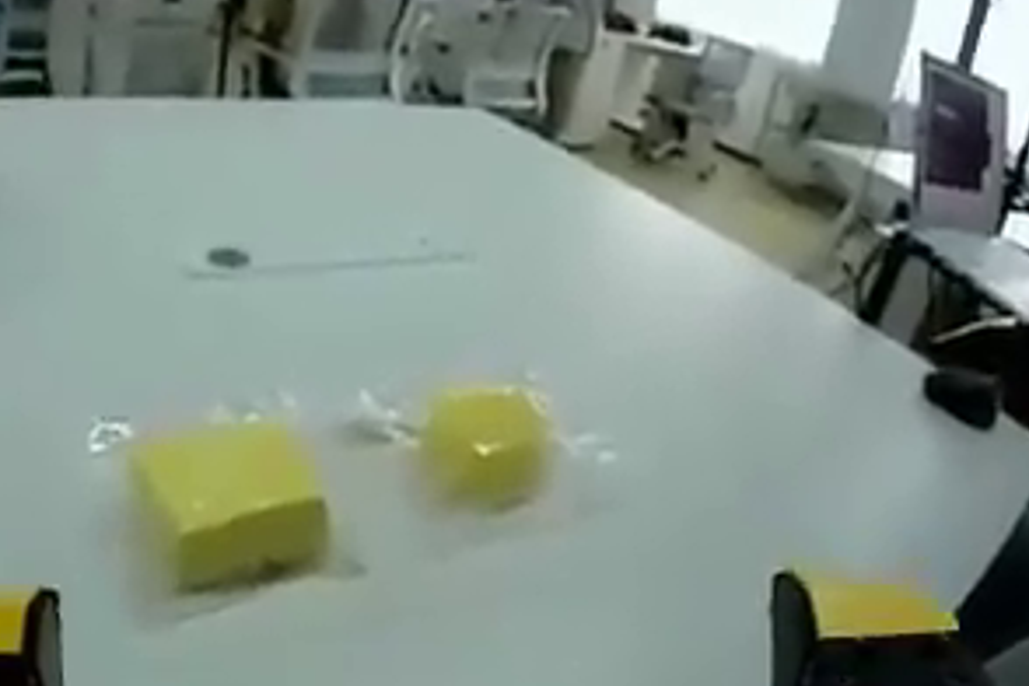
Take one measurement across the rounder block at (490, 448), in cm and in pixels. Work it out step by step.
True size ≈ 8.5 cm
Opposite edges: (418, 448), (554, 448)
Size in the image = 554 − 418 = 136 px
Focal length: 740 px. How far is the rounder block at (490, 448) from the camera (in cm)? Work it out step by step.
Distance from the camera = focal length × true size ÷ size in the image = 740 × 8.5 ÷ 136 = 46.2 cm
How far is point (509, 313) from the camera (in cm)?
67.5
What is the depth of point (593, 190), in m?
1.091
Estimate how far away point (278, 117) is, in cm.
115.8
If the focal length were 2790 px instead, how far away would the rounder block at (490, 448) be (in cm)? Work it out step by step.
Distance from the camera = focal length × true size ÷ size in the image = 2790 × 8.5 ÷ 136 = 174.4 cm
